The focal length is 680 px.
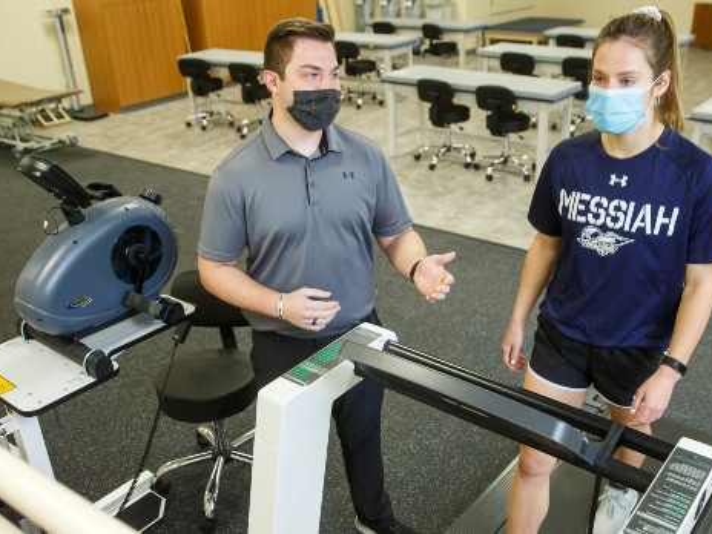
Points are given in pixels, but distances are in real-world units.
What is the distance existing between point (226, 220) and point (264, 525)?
90 centimetres

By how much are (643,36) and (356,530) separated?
176 cm

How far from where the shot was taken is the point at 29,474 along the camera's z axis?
2.92 feet

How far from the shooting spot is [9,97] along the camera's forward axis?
6788 mm

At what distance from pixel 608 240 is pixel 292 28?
0.93 metres

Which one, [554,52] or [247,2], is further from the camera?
[247,2]

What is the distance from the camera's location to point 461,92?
583 cm

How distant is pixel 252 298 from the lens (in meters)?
1.80

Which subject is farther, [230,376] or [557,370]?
[230,376]

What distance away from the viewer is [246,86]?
7.06 metres

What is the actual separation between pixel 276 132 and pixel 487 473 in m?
1.53

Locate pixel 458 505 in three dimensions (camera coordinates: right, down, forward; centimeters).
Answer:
(37, 85, 243)

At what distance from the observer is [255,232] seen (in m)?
1.81

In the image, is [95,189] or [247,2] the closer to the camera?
[95,189]

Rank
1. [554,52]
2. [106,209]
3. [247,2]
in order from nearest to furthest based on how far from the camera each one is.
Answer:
1. [106,209]
2. [554,52]
3. [247,2]

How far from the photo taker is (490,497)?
236 cm

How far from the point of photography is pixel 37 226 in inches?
204

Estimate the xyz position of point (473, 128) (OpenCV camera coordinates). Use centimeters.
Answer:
(125, -147, 720)

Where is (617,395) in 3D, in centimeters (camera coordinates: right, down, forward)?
(68, 33, 174)

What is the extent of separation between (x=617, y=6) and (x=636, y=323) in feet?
38.6

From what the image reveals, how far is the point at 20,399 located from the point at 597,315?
145cm

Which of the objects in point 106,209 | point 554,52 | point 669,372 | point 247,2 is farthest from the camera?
point 247,2

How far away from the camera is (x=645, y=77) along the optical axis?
1531mm
